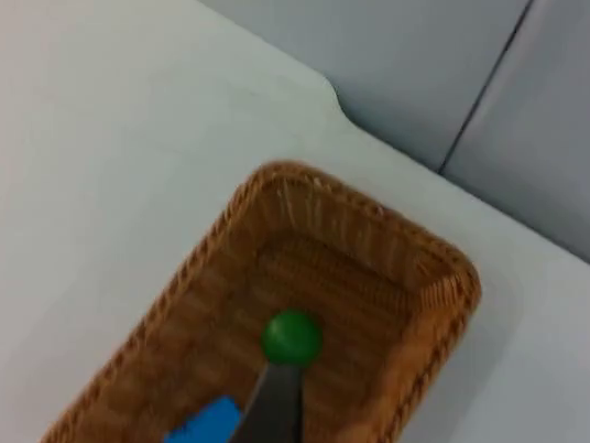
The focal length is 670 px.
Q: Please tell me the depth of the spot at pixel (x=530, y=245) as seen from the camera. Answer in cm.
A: Around 56.9 cm
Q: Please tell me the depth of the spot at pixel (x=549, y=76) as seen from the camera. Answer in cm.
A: Around 48.4 cm
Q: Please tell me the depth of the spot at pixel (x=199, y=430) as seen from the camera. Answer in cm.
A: Around 42.7 cm
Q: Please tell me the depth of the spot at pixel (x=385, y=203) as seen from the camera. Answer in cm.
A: Around 57.8 cm
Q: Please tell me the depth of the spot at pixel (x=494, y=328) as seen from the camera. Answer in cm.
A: Around 53.7 cm
